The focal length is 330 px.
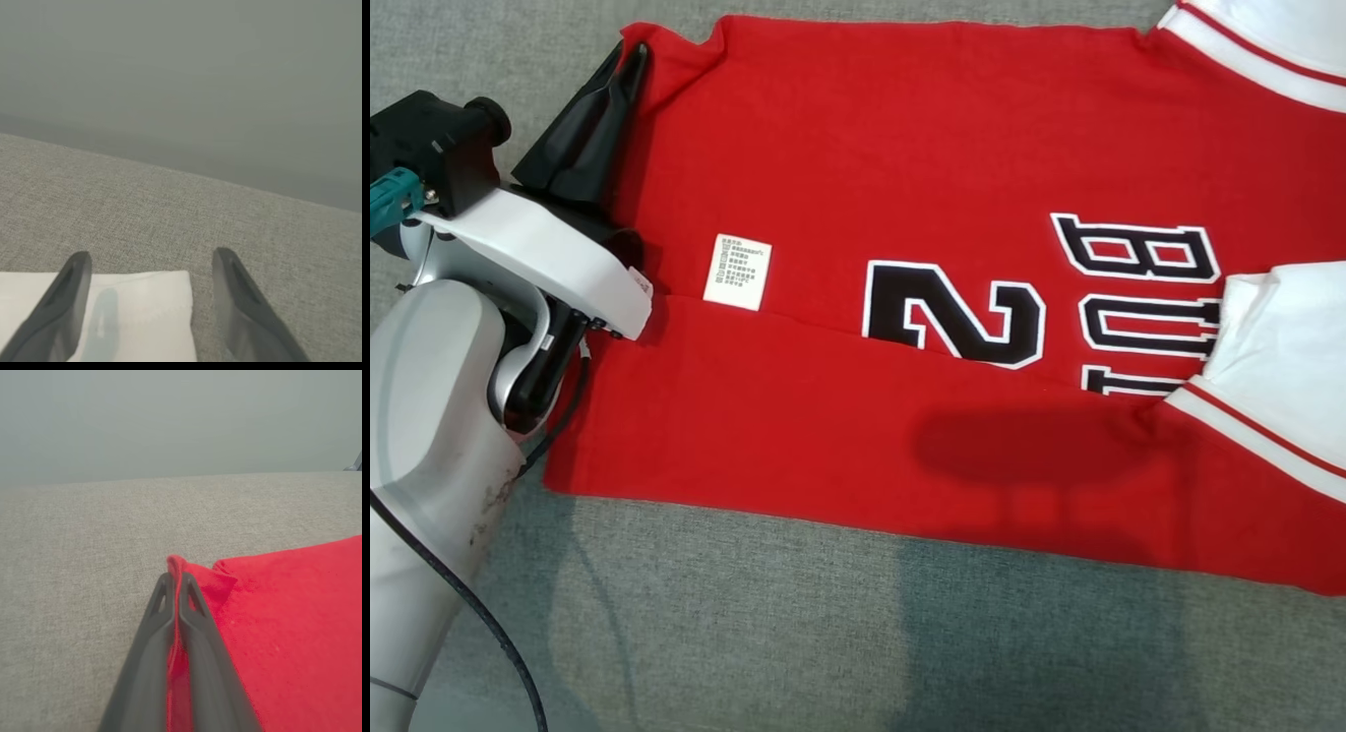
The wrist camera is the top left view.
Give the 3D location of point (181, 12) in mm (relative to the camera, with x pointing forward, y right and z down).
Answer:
(339, 0, -166)

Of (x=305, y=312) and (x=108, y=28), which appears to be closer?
(x=305, y=312)

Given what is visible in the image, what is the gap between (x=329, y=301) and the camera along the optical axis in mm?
146

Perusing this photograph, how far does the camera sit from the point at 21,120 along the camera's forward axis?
541mm

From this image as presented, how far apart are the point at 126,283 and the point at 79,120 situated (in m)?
0.403

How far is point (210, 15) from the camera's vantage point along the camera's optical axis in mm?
332

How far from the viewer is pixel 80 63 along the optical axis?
0.427 meters

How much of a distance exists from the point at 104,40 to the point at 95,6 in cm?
3.6

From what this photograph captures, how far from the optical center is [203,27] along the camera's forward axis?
0.342 metres

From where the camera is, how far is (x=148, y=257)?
0.515ft

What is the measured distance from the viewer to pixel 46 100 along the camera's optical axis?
49.3 cm

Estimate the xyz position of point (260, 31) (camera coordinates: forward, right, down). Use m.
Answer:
(0.327, 0.073, -0.139)

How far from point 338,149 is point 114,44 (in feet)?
0.920

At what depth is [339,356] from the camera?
13.1 cm

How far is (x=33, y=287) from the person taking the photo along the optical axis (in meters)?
0.142

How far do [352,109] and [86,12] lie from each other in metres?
0.300

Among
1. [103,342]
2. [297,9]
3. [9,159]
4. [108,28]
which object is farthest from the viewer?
[108,28]

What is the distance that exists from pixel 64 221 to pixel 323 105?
0.961 ft

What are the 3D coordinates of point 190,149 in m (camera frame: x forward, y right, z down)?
(0.464, 0.013, -0.043)

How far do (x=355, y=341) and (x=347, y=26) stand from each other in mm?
264

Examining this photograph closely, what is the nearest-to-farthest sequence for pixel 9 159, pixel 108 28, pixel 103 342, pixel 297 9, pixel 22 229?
pixel 103 342, pixel 22 229, pixel 9 159, pixel 297 9, pixel 108 28

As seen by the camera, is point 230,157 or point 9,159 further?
point 230,157
